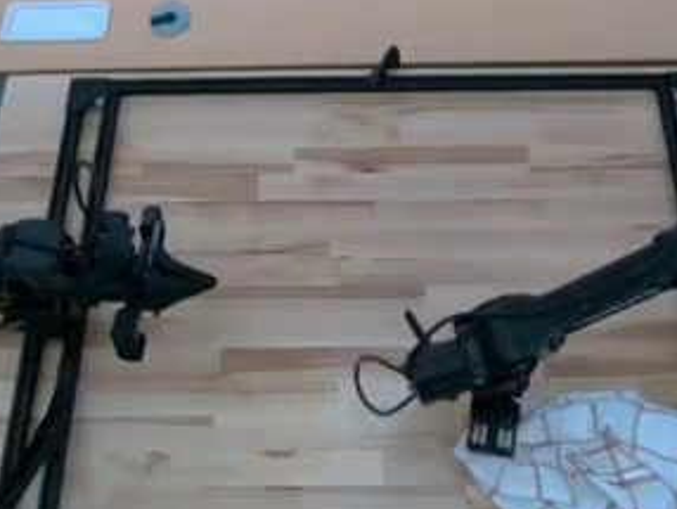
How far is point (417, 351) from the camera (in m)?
0.807
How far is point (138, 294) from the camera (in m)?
0.847
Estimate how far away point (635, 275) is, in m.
0.680
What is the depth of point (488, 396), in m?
0.893
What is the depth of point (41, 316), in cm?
91.4
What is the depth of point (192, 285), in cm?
87.6
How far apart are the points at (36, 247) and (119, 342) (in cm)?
13.2
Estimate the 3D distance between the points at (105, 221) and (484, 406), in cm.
48.4
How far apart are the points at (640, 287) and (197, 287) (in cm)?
49.2
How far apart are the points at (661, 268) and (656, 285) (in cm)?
1.5
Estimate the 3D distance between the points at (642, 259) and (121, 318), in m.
0.538
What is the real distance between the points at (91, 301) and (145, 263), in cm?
7.4
